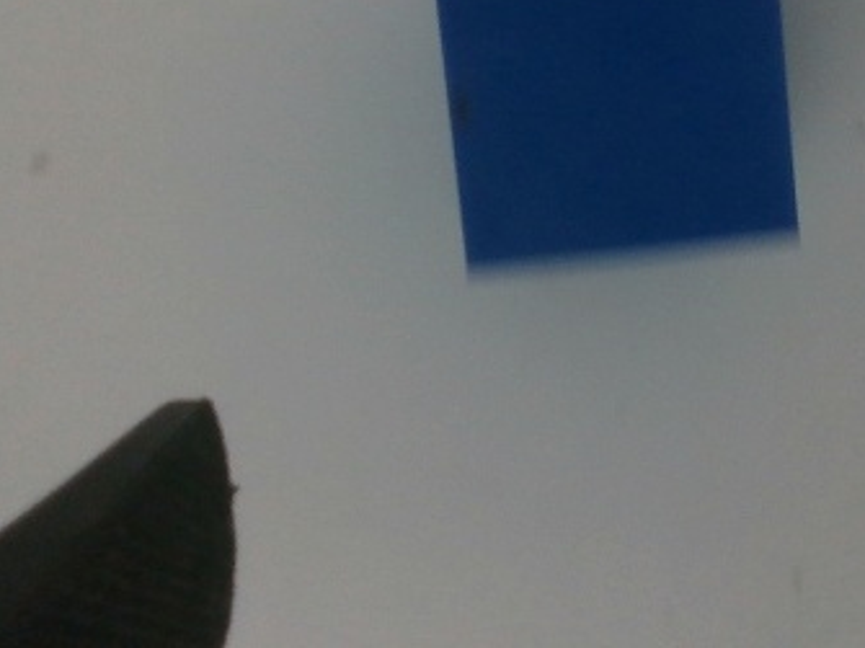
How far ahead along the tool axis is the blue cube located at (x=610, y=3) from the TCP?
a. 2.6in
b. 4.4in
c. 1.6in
a
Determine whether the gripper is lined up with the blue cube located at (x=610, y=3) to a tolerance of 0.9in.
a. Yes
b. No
b
